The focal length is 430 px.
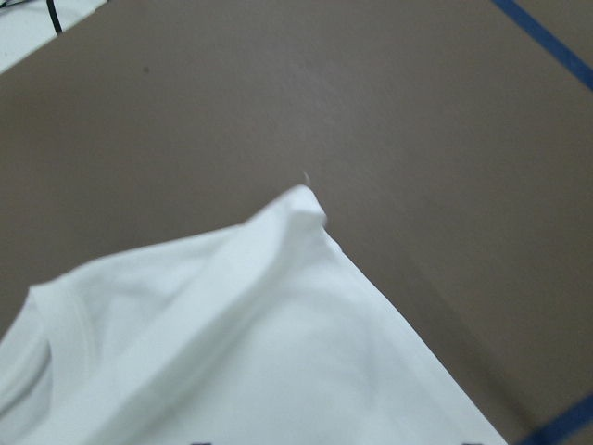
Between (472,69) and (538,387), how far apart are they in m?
0.181

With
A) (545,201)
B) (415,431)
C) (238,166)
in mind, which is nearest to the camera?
(415,431)

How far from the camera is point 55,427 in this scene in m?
0.243

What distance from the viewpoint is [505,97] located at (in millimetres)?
251

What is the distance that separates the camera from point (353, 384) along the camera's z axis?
21.4cm

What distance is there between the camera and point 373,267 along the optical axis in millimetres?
237

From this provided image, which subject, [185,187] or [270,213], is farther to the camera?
[185,187]

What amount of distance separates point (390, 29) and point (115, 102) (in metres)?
0.195

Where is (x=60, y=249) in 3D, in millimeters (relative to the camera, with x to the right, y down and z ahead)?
(-153, 19, 276)

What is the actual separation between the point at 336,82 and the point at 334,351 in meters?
0.166

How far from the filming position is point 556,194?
230 mm

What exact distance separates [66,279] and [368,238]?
0.188m

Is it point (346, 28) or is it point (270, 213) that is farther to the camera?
point (346, 28)

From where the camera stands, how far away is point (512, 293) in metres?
0.220

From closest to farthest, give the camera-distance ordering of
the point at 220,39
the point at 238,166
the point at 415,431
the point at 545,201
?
the point at 415,431 < the point at 545,201 < the point at 238,166 < the point at 220,39

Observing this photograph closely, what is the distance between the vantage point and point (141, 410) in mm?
237

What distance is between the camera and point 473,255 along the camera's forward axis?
0.752 ft

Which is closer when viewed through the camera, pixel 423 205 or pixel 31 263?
pixel 423 205

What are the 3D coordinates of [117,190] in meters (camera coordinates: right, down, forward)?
(-0.118, -0.020, 0.281)

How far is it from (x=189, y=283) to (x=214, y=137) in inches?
3.76

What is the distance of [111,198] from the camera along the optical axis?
0.919 ft

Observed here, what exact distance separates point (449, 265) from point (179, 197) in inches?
6.55

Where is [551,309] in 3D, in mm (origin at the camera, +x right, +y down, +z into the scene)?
(128, 44, 215)
